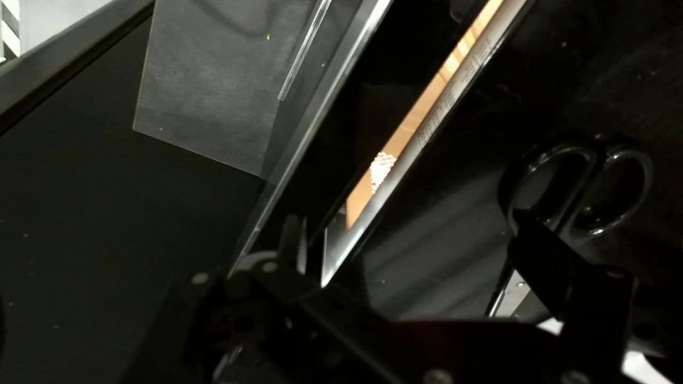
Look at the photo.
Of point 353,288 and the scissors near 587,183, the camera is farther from point 353,288.
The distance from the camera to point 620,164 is 16.6 cm.
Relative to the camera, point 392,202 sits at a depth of 18.6 cm.
